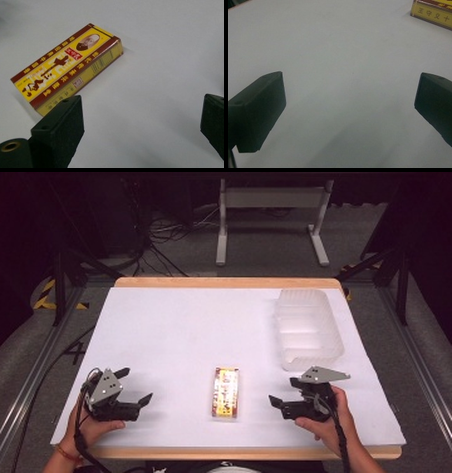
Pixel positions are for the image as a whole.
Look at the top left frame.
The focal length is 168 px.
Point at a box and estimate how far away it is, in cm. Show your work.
Position in the image: (65, 69)
Endpoints: (24, 99), (113, 35)
Size in pixels = sqrt((113 - 24)^2 + (99 - 35)^2) = 110 px
Real size: about 11.9 cm
Depth = focal length * real size / size in pixels = 168 * 11.9 / 110 = 18.2 cm
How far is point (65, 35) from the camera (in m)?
0.254
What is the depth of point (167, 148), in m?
0.145
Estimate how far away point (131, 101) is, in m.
0.176
